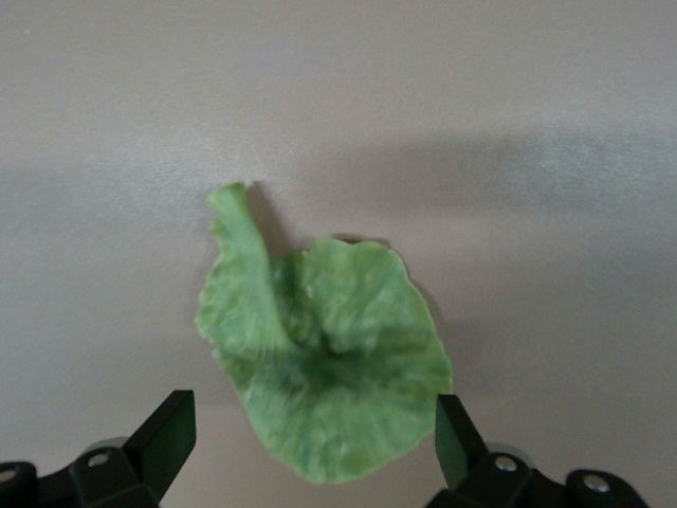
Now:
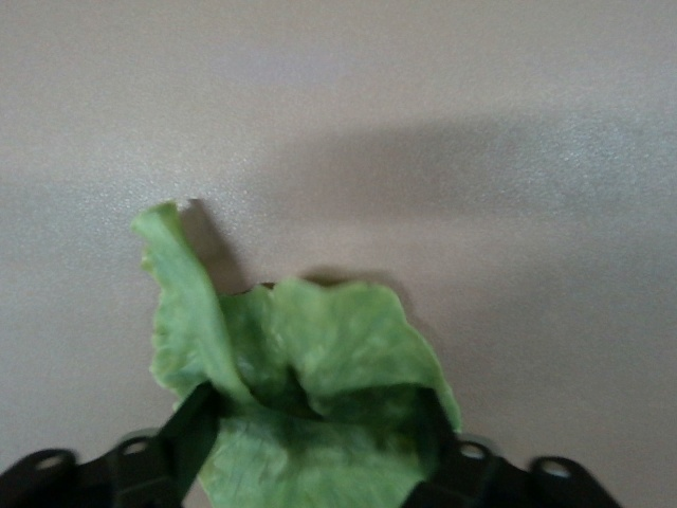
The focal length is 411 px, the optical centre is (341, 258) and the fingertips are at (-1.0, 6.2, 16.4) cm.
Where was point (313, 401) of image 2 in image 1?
[332, 341]
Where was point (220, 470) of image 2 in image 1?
[253, 392]
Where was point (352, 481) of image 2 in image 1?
[357, 411]
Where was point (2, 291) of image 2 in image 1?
[90, 247]
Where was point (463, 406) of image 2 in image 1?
[452, 359]
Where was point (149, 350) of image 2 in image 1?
[198, 302]
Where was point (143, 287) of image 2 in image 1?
[202, 248]
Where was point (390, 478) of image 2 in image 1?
[388, 411]
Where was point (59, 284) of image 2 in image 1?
[136, 242]
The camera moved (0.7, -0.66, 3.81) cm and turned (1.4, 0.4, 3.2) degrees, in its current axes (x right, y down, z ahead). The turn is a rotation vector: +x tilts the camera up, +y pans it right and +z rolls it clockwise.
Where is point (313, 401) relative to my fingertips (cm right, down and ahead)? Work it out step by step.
Same point in image 1: (332, 341)
Lens distortion: small
Without the rotation = (332, 341) rotated by (-1.4, -0.4, -3.2) degrees = (334, 352)
Parallax in y = 352 - 401 = -49 px
Pixels from centre = 352 - 258 = 94 px
Depth = (focal length * move down - pixels from centre * move ahead) / parallax = (411 * (-0.66) - 94 * 3.81) / (-49) = (-271.26 - 358.14) / (-49) = -629.4 / (-49) = 12.8 cm
Right of the camera = (x - centre x) * depth / focal length = (313 - 341) * 12.8 / 411 = -0.9 cm
Down from the camera = (y - centre y) * depth / focal length = (401 - 258) * 12.8 / 411 = 4.5 cm
Offset = (right, down, depth) - fingertips = (-0.9, 4.5, 12.8) - (-1.0, 6.2, 16.4) = (0.1, -1.7, -3.6) cm
Is that point where the fingertips would close? no
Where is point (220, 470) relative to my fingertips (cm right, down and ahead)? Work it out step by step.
Same point in image 1: (253, 392)
Lens distortion: small
Without the rotation = (253, 392) rotated by (-1.4, -0.4, -3.2) degrees = (257, 408)
Parallax in y = 408 - 470 = -62 px
Pixels from centre = 408 - 258 = 150 px
Depth = (focal length * move down - pixels from centre * move ahead) / parallax = (411 * (-0.66) - 150 * 3.81) / (-62) = (-271.26 - 571.5) / (-62) = -842.76 / (-62) = 13.6 cm
Right of the camera = (x - centre x) * depth / focal length = (220 - 341) * 13.6 / 411 = -4.0 cm
Down from the camera = (y - centre y) * depth / focal length = (470 - 258) * 13.6 / 411 = 7.0 cm
Offset = (right, down, depth) - fingertips = (-4.0, 7.0, 13.6) - (-1.0, 6.2, 16.4) = (-3.0, 0.8, -2.8) cm
Is that point where the fingertips would close? maybe
